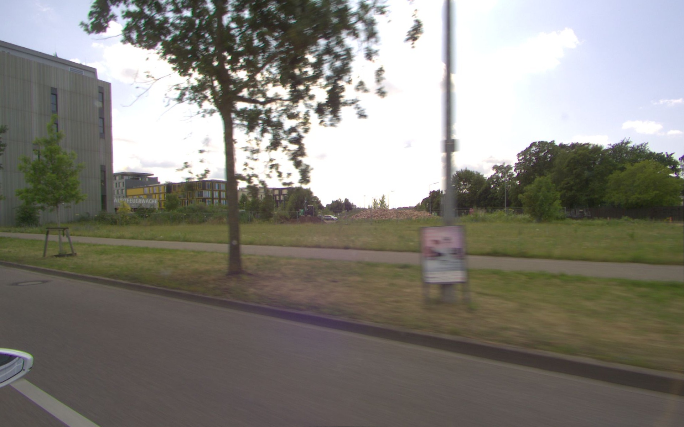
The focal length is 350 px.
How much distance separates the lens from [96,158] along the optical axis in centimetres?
5792

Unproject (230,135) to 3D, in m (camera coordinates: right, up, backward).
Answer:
(-2.62, 1.90, -8.18)

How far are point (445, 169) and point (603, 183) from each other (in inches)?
2602

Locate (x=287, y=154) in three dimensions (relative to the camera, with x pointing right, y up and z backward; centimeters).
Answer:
(-166, 192, -1060)

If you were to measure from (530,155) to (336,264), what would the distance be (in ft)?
235

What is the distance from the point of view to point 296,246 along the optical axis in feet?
51.5

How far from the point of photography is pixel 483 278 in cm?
790

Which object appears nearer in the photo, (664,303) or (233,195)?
(664,303)

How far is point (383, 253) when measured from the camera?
12.5 meters

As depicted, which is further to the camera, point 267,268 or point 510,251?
point 510,251

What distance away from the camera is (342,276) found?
8.42 meters

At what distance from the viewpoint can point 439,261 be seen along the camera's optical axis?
18.2 feet

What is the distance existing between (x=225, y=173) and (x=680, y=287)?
9388 millimetres

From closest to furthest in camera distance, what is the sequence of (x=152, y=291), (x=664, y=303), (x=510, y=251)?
1. (x=664, y=303)
2. (x=152, y=291)
3. (x=510, y=251)

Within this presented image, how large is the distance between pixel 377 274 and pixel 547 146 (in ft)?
242

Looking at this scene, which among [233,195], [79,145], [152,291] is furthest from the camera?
[79,145]

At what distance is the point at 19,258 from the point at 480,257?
1604 centimetres

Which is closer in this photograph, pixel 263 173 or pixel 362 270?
pixel 362 270

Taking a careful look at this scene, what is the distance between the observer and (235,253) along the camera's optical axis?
822 centimetres

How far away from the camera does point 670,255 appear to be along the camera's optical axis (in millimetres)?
9640

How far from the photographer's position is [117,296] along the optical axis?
277 inches

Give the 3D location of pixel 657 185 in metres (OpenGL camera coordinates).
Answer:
(44.27, 4.69, -49.17)

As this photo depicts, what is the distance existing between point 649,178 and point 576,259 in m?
53.2
